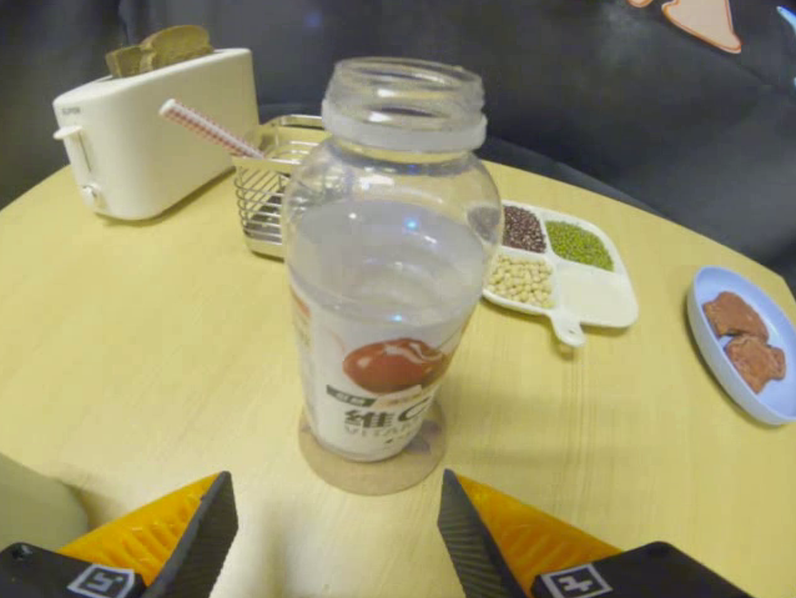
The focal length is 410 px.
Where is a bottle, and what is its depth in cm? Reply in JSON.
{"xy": [389, 264], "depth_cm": 9.0}
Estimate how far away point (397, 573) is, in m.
0.167
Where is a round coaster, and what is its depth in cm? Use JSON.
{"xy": [371, 470], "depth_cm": 20.2}
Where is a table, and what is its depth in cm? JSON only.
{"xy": [92, 340], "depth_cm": 26.7}
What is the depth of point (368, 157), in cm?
8.1
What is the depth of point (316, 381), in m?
0.143
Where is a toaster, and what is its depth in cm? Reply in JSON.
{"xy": [155, 130], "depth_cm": 30.4}
